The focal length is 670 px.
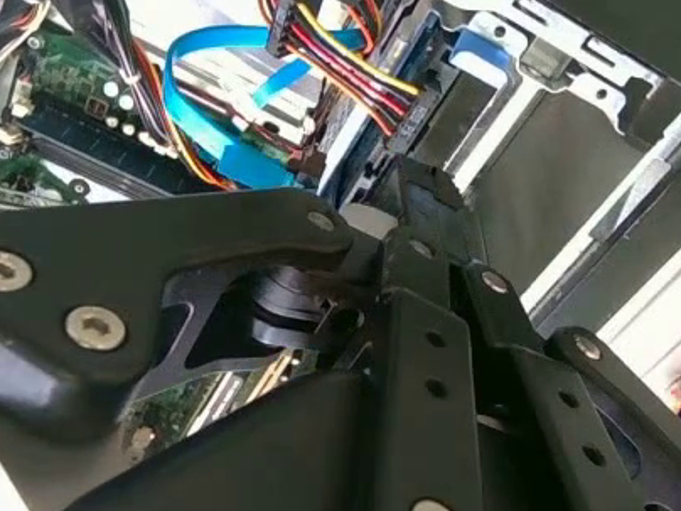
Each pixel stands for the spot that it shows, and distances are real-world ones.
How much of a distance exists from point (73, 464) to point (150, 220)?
0.04 meters

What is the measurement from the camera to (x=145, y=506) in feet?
0.21

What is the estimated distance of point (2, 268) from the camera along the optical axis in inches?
3.00

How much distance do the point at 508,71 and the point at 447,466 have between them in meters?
0.14

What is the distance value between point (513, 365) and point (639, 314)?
37.1 centimetres

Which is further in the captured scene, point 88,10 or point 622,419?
point 88,10

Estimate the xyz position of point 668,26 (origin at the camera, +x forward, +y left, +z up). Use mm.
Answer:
(162, -83, 58)

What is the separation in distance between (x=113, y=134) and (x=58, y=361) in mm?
312

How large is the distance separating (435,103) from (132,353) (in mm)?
144

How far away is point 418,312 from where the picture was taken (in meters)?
0.10

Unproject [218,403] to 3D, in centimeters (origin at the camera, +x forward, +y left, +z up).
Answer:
(38.2, 6.8, -8.3)

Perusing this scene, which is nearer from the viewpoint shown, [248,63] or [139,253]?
[139,253]

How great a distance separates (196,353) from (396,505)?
0.05m

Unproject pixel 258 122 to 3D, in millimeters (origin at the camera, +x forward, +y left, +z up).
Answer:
(314, 38, 63)

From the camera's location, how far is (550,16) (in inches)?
6.62

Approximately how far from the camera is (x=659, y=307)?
42.8 centimetres

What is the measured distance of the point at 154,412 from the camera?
1.579 ft

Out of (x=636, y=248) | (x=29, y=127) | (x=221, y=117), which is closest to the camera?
(x=636, y=248)

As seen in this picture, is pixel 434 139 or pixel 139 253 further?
pixel 434 139

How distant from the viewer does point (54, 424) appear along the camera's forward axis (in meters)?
0.07

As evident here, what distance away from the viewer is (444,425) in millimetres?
79

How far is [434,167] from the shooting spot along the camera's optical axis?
0.17m

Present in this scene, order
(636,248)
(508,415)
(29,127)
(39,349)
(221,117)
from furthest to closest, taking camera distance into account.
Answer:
(29,127) → (221,117) → (636,248) → (508,415) → (39,349)
